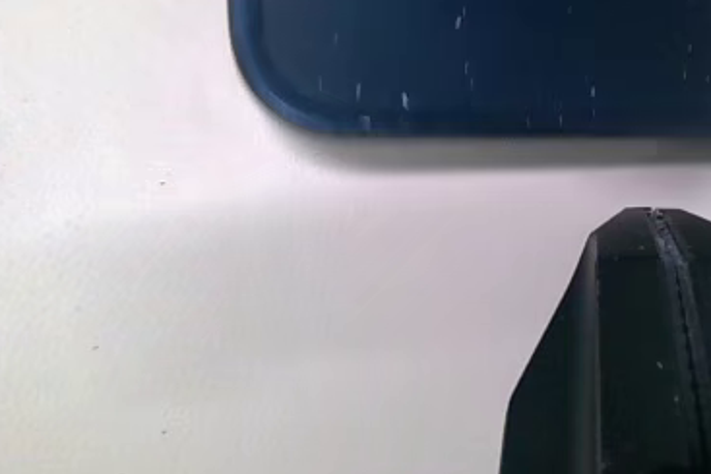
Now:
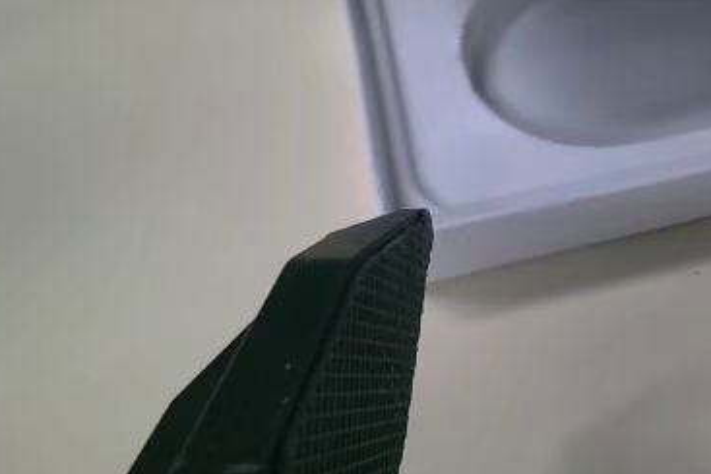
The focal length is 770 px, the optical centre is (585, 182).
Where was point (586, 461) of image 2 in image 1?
out of view
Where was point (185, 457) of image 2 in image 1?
on the gripper
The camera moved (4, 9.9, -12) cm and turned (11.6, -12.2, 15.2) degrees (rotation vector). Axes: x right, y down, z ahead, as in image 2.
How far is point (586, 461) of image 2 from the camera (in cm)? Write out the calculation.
Same point in image 1: out of view, so can't triangulate
Estimated depth ~ 13.3 cm
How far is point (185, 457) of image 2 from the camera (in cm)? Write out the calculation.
Same point in image 1: it moves with the camera, so can't triangulate
Estimated depth ~ 5.8 cm
